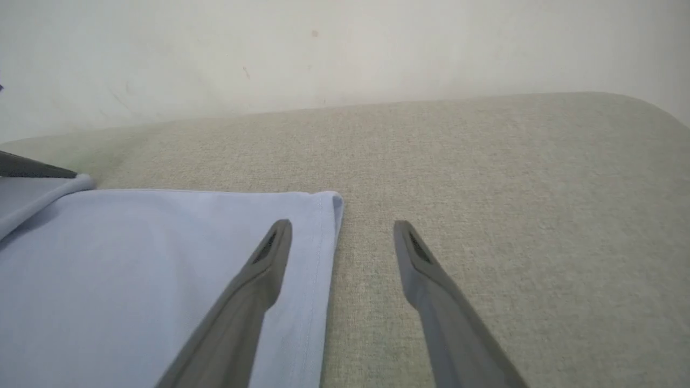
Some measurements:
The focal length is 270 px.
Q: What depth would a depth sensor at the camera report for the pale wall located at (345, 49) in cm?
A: 41.5 centimeters
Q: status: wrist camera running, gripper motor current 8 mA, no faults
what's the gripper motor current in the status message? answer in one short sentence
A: the gripper motor current is 8 mA.
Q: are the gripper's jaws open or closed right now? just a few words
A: they're open
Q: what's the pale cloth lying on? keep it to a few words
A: a beige woven fabric surface
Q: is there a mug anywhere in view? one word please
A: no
